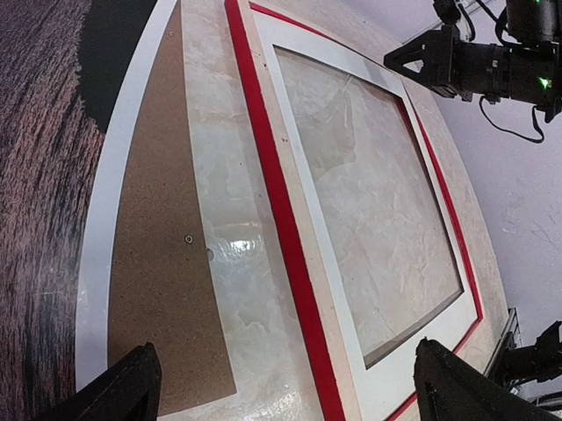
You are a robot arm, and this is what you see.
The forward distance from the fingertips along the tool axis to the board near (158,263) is 2.5 in.
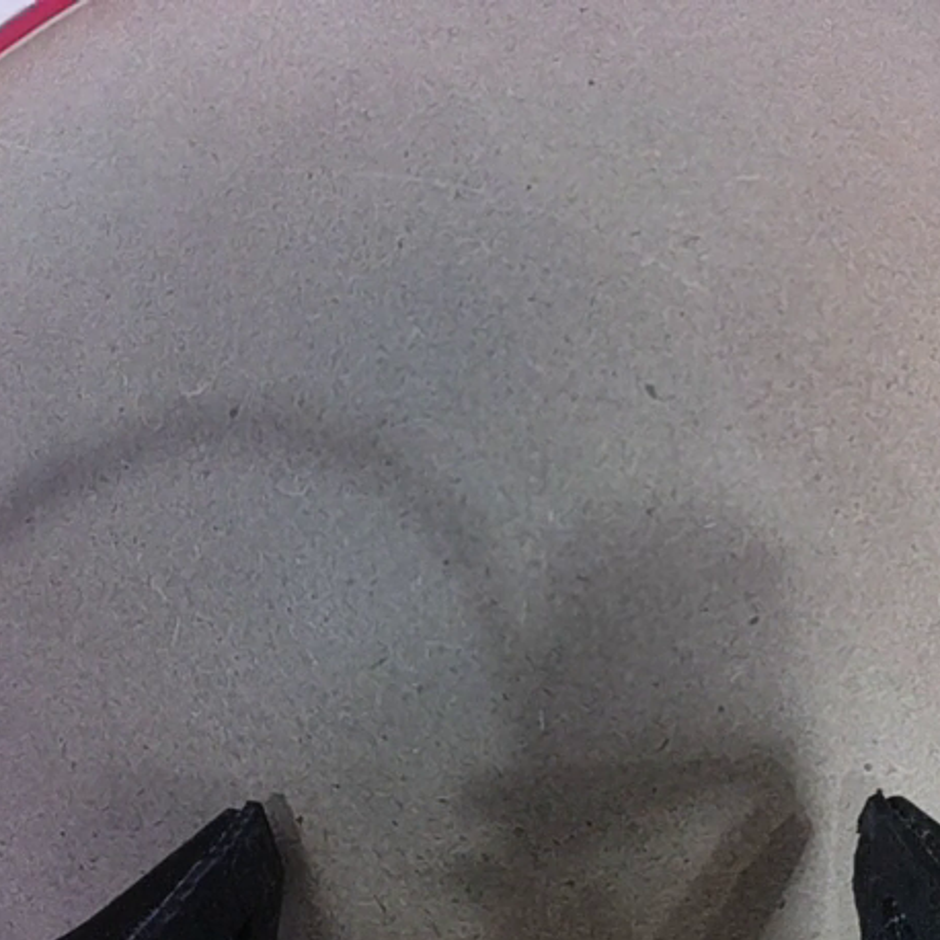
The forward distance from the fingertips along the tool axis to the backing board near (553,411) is 1.8 in.
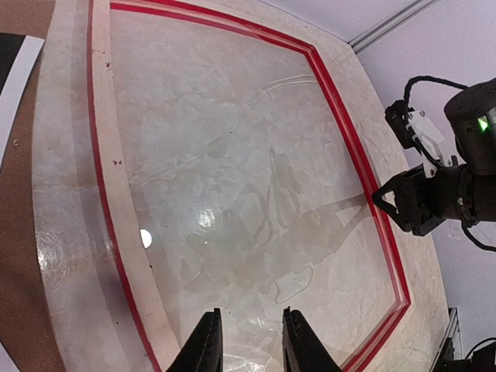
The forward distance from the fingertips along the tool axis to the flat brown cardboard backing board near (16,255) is 0.7 in.
